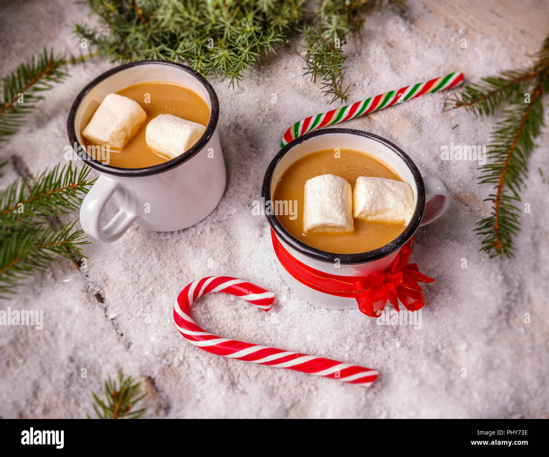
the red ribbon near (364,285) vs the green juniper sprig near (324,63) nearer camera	red ribbon
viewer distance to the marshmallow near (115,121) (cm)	36.1
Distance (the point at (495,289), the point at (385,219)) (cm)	8.1
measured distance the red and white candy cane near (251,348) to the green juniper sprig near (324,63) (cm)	18.1
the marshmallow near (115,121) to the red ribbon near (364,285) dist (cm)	16.1
